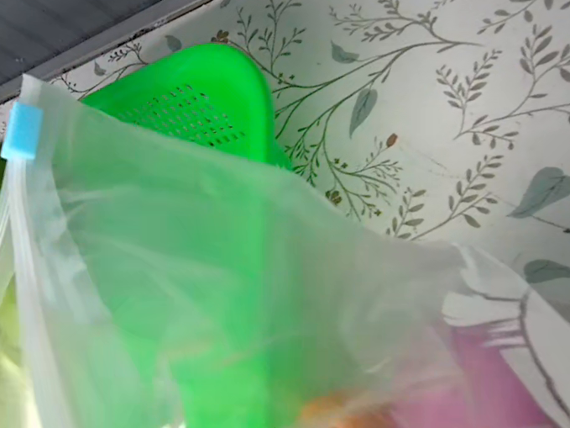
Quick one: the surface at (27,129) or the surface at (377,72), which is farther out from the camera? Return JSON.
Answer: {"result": "surface at (377,72)"}
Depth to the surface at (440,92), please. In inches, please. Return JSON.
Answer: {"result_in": 15.1}
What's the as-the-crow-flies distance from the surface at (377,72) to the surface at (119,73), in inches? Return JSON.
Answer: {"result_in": 10.9}
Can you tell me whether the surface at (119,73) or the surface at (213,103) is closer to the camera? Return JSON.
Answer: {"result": "surface at (213,103)"}
